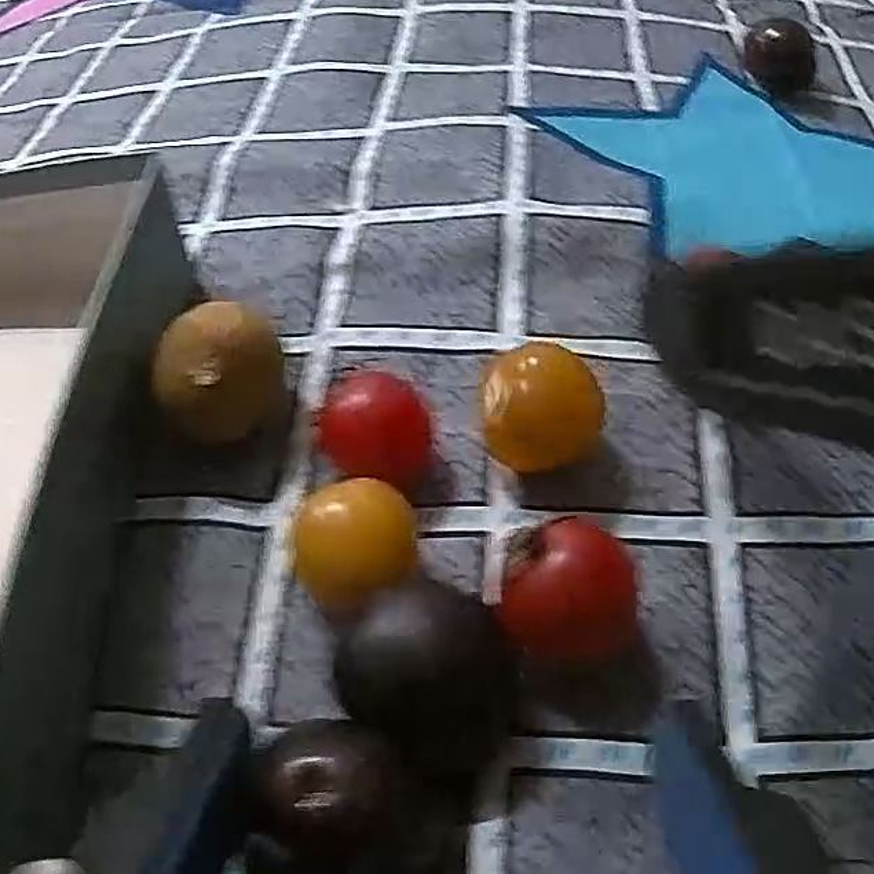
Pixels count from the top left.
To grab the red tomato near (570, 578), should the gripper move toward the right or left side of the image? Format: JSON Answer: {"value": "right"}
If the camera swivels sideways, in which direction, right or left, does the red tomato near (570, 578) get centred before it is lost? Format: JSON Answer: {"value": "right"}
